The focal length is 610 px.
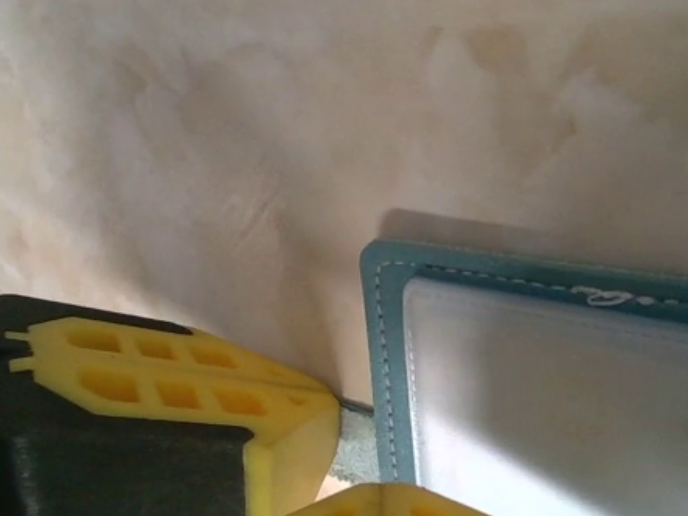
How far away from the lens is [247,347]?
155 millimetres

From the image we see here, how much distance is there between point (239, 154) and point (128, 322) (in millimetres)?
43

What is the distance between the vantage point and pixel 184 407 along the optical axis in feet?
0.371

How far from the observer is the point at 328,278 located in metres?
0.127

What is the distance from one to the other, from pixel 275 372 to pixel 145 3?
85 millimetres

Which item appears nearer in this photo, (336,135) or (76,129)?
(336,135)

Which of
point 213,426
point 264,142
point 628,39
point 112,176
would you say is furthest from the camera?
point 112,176

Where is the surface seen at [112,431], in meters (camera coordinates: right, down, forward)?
(-0.034, 0.025, 0.090)

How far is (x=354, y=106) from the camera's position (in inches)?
4.24

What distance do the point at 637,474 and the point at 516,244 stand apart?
38mm

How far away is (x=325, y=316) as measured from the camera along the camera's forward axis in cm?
13.1

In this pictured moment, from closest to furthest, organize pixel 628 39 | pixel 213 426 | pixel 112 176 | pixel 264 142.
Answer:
pixel 628 39 < pixel 213 426 < pixel 264 142 < pixel 112 176

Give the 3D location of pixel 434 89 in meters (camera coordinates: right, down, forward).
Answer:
(0.014, -0.026, 0.096)

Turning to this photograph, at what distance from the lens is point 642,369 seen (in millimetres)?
80

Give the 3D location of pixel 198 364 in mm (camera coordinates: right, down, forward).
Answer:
(-29, 21, 124)

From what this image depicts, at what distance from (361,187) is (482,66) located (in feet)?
0.107

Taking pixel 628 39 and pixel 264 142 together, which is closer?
pixel 628 39

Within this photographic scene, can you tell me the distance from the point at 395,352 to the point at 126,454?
0.048m

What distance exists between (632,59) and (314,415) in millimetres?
84

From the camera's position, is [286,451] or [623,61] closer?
[623,61]

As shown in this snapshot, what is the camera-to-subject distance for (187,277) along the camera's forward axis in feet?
0.535

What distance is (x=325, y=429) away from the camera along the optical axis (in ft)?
0.418

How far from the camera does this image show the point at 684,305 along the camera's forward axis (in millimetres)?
77
